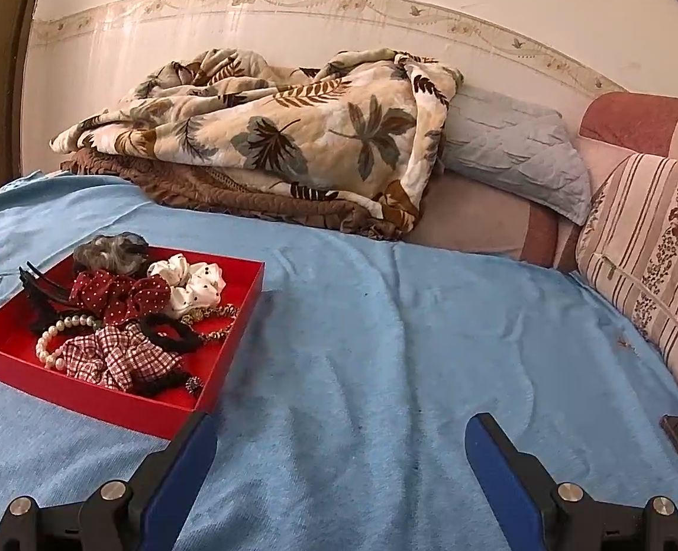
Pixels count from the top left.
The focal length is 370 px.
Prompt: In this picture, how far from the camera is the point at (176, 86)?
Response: About 81.3 centimeters.

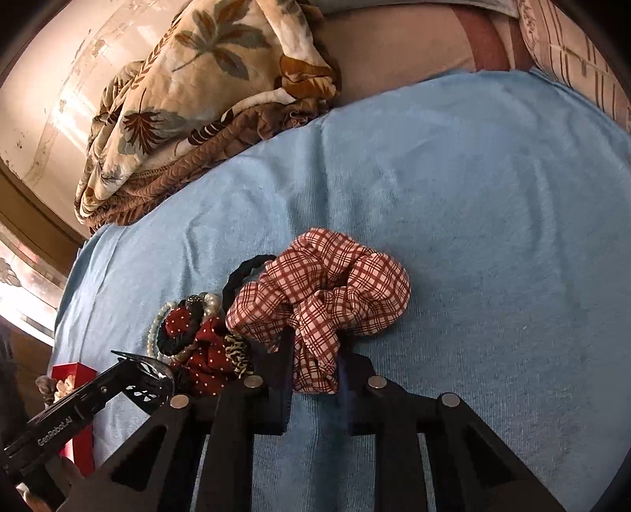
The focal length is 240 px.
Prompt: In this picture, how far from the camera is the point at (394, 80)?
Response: About 26.9 centimeters.

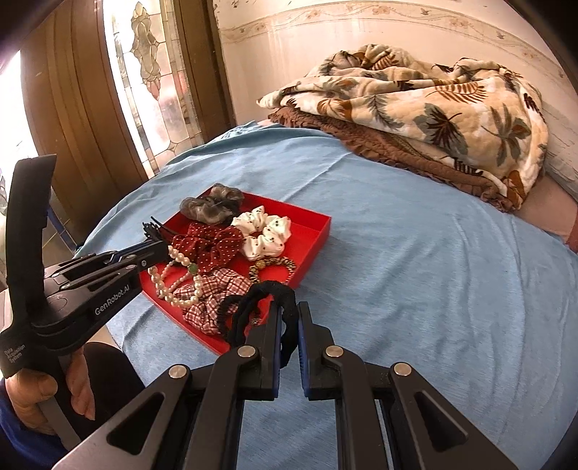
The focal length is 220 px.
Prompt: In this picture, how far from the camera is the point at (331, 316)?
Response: About 24.5 centimeters.

